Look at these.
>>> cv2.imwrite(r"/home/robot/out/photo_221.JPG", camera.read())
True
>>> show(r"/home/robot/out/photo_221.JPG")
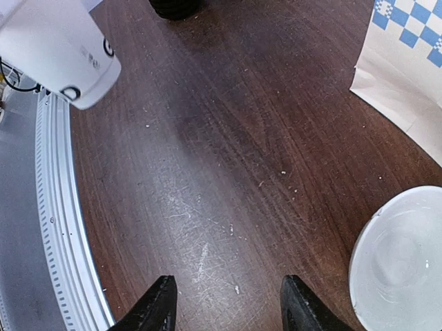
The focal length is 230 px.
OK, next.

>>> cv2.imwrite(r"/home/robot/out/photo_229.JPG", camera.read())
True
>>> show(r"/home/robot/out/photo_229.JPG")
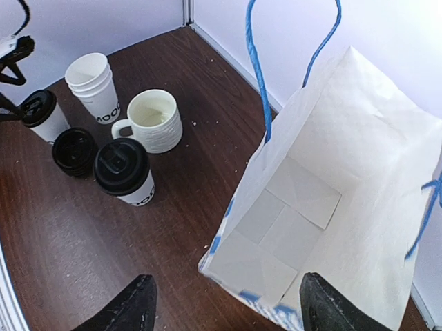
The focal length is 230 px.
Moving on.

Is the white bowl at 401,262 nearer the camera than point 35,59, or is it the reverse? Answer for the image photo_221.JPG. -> point 35,59
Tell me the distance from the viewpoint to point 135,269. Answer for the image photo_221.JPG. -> about 247 mm
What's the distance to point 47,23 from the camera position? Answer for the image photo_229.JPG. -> about 418 mm
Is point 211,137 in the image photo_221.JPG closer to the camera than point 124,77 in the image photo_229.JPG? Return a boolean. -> true
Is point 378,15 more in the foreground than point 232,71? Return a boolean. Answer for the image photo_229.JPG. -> true
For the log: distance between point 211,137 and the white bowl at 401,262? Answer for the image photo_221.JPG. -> about 232 mm
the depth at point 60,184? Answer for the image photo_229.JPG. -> about 403 mm
